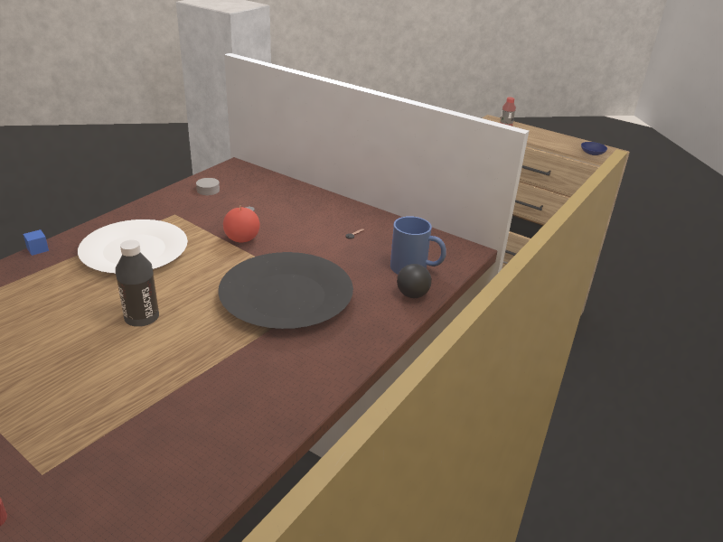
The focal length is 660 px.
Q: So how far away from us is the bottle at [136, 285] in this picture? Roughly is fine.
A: 4 feet
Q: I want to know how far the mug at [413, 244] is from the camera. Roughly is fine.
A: 4 feet
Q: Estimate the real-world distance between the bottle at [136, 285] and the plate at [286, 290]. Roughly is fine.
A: 1 foot
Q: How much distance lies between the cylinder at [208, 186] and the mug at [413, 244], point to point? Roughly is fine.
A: 2 feet
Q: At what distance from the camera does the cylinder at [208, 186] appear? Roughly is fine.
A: 5 feet
